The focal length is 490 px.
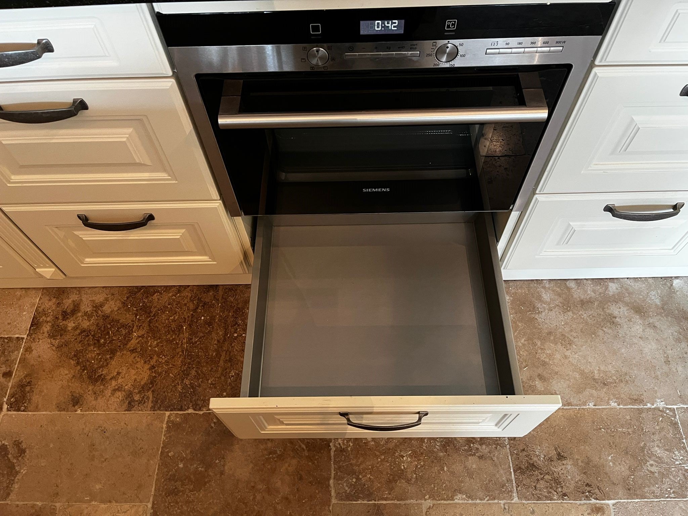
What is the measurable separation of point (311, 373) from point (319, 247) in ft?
1.04

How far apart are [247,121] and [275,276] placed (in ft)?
1.48

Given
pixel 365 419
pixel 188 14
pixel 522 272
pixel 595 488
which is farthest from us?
pixel 522 272

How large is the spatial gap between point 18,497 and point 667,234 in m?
1.68

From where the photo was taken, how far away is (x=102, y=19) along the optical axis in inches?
28.1

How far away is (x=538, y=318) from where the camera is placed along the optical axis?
4.50 ft

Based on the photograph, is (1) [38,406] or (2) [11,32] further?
(1) [38,406]

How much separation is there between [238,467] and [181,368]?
308 mm

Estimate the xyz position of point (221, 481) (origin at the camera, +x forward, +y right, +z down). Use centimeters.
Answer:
(117, -29, 53)

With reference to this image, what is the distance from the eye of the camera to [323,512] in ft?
3.70

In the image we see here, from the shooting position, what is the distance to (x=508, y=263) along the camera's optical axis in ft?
4.33

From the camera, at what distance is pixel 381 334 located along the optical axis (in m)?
1.08

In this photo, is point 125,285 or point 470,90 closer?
point 470,90

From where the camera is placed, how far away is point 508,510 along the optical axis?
1.12 m

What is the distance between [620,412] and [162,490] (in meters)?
1.14

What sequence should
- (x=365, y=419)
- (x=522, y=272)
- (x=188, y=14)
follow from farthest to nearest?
(x=522, y=272) → (x=365, y=419) → (x=188, y=14)

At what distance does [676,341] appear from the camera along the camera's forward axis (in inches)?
52.3

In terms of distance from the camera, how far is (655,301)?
1389 mm

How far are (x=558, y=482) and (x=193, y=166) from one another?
108cm

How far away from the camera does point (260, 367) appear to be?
105 cm

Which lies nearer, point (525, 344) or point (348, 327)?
point (348, 327)

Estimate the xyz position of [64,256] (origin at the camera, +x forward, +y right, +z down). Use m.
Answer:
(1.25, -0.72, 0.00)

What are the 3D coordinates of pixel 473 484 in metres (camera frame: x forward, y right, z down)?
(1.15, 0.31, 0.53)
